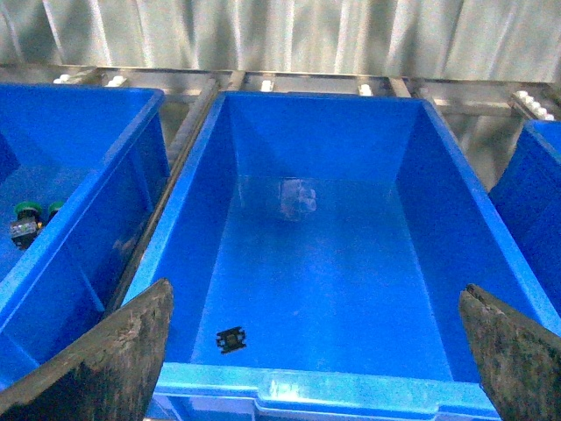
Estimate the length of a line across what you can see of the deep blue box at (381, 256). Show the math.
Real span ≈ 35.7 cm
Opposite edges: (144, 256), (521, 256)
Apparent span = 521 − 144 = 377 px
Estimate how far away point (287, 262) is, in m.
0.535
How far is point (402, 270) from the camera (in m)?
0.526
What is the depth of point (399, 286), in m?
0.503
